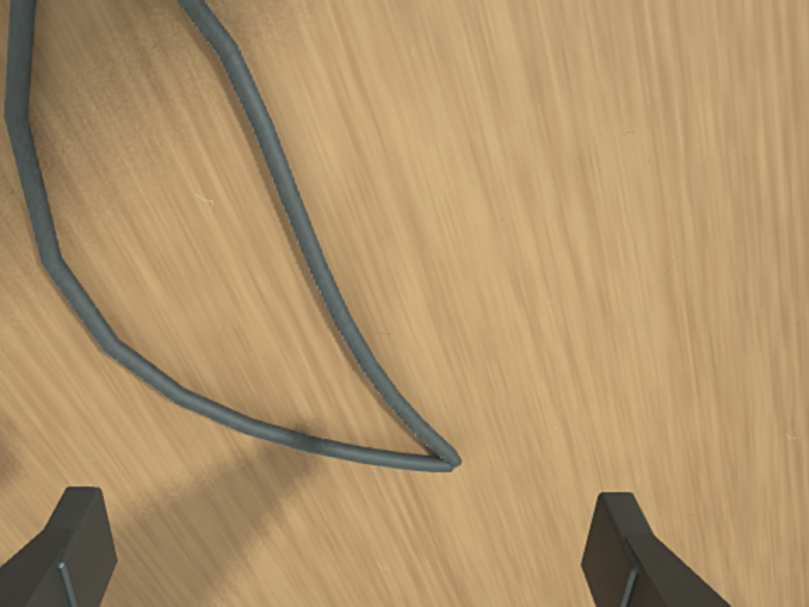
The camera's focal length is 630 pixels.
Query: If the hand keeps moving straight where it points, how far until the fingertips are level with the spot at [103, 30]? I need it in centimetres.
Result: 7.5 centimetres
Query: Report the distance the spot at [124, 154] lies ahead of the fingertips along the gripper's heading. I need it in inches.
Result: 2.9 inches
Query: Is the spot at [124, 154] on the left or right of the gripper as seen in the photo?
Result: Left
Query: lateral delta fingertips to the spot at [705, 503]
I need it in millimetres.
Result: Right: 128 millimetres
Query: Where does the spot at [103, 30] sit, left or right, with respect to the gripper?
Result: Left
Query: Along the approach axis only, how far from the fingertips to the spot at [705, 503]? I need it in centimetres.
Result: 8.6 centimetres
